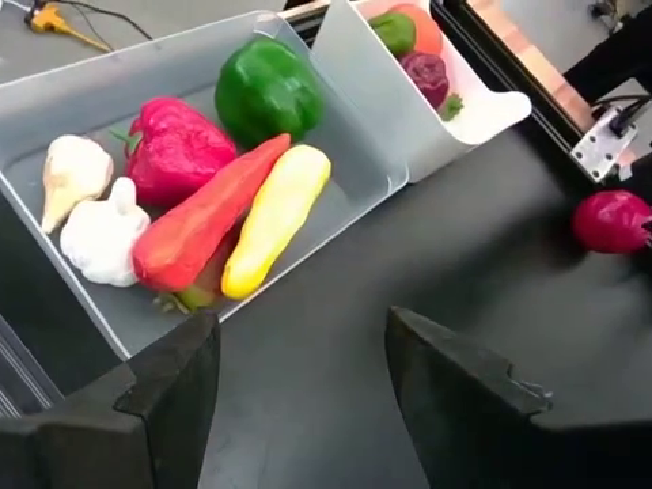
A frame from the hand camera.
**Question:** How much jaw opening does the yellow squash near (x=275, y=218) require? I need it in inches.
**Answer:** Approx. 1.3 in.

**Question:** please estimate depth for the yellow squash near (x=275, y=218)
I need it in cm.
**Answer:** Approx. 28.5 cm.

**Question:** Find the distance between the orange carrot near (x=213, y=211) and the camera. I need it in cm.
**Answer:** Approx. 27.4 cm.

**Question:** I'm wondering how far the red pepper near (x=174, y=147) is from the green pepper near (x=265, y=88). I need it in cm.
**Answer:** Approx. 9.0 cm.

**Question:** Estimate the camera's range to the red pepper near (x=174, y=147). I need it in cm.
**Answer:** Approx. 28.5 cm.

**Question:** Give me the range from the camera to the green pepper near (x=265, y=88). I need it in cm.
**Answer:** Approx. 32.6 cm.

